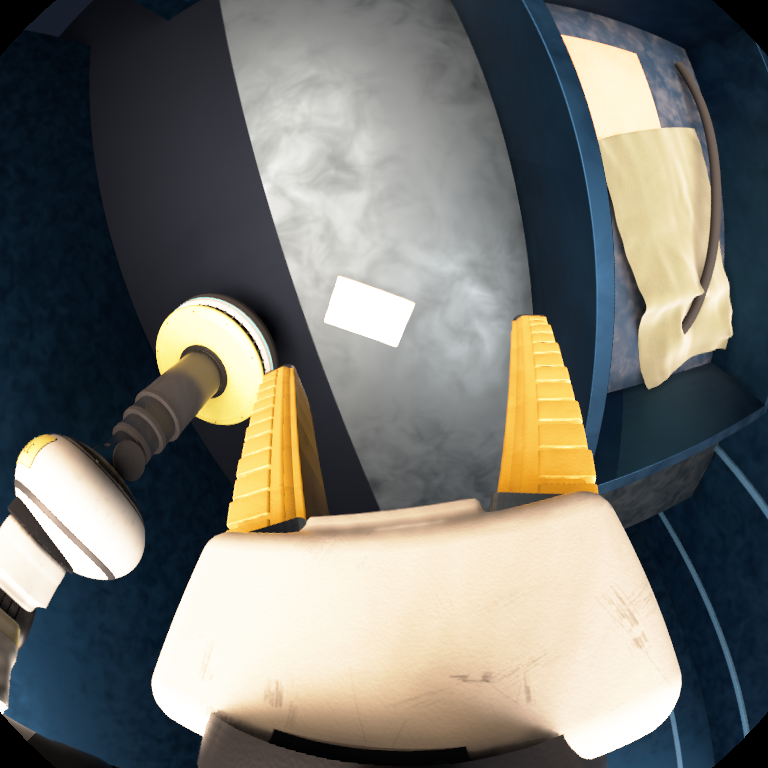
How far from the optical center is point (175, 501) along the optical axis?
110.4 cm

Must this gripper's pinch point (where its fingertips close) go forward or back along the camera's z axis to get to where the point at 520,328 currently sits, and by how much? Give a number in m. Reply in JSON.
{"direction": "back", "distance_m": 0.034}

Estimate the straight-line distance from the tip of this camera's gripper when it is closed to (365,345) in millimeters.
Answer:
283

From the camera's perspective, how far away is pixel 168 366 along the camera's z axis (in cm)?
87.9

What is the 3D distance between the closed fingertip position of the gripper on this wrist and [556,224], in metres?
0.248

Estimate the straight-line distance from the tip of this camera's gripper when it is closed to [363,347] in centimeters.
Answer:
28.4

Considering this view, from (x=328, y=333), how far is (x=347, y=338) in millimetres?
29

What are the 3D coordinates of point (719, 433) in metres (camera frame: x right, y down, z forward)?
(0.529, 0.078, 0.263)

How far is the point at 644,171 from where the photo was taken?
247 millimetres

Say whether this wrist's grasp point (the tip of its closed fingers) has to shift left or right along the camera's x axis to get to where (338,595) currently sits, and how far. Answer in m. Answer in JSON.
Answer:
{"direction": "left", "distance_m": 0.018}

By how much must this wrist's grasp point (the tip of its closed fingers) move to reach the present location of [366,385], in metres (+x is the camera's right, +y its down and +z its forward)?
(-0.039, 0.015, 0.310)

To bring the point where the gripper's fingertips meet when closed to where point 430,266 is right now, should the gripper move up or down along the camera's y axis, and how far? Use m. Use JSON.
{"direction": "up", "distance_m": 0.144}

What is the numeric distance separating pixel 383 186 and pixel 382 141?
6.4 cm

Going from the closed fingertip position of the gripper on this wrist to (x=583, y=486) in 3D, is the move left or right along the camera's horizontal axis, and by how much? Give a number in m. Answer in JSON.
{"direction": "right", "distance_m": 0.032}

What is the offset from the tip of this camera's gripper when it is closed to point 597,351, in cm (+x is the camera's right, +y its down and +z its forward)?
(20.1, -2.0, 8.3)

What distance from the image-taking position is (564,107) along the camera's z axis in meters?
0.147

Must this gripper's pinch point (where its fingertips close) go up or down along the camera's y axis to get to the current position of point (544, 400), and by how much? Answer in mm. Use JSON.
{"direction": "down", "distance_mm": 18}

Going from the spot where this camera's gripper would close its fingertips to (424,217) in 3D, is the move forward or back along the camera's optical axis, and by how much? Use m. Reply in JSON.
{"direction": "forward", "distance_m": 0.184}

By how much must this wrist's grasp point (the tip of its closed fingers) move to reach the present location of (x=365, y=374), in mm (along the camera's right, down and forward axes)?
(-40, -2, 300)

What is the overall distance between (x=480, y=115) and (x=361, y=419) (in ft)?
1.641
